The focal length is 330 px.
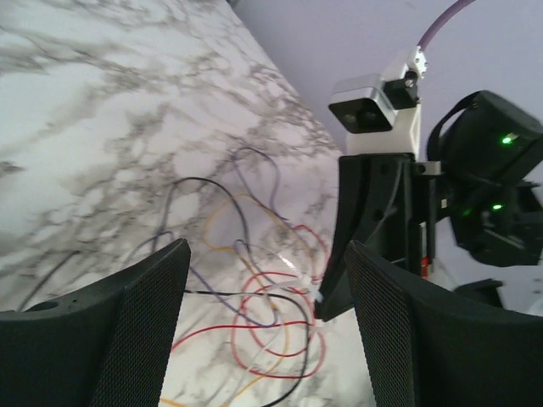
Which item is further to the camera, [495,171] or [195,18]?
[195,18]

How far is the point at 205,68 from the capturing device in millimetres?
529

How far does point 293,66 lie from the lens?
0.783m

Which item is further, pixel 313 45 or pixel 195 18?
pixel 313 45

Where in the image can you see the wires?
(254, 322)

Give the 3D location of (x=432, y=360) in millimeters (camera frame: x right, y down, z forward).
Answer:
(35, 34, 71)

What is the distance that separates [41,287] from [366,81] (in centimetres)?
27.5

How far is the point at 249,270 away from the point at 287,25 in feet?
2.053

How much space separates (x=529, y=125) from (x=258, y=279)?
0.282 meters

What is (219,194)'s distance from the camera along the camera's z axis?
1.320 ft

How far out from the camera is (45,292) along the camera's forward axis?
0.768 feet

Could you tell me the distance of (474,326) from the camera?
5.7 cm

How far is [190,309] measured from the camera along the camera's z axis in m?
0.301

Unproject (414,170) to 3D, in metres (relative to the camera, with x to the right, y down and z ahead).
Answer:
(0.104, -0.025, 0.241)

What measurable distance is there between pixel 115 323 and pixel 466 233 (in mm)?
316

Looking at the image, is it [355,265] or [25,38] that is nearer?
[355,265]

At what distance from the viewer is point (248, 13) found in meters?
0.798

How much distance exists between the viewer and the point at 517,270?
0.688 metres
